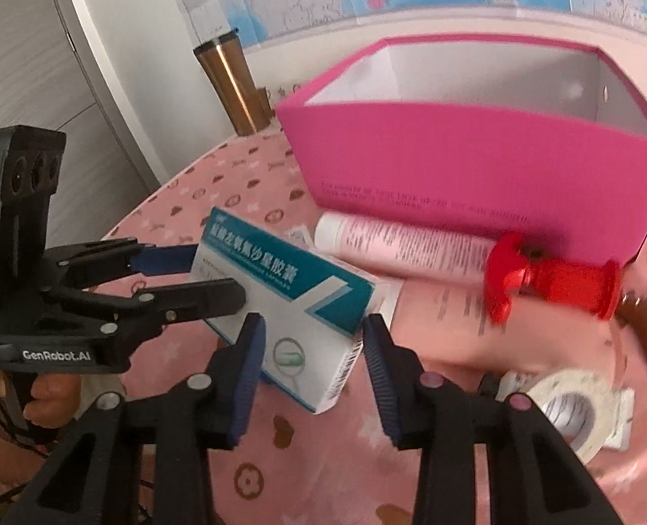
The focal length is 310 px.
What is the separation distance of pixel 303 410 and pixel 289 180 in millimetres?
262

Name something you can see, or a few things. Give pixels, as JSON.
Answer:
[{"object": "tape roll", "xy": [571, 406]}]

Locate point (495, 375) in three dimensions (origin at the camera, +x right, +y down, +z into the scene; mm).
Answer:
(88, 59, 134)

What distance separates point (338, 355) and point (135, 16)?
3.718 feet

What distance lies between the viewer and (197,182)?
0.42 metres

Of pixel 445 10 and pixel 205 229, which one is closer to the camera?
pixel 205 229

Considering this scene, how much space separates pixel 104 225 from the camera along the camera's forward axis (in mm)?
1168

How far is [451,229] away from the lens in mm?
221

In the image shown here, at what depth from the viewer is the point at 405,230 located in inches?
8.12

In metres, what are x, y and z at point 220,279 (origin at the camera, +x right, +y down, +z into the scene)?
(-0.051, 0.009, 0.149)

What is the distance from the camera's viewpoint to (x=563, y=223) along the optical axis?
0.15 meters

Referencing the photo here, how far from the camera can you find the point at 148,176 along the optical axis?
127.8 cm

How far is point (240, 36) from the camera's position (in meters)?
0.51

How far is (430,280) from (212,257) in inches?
5.29

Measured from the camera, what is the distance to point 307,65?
0.49m

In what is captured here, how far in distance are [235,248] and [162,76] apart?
1008 millimetres

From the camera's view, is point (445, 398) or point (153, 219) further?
point (153, 219)

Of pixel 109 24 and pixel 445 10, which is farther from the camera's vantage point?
pixel 109 24
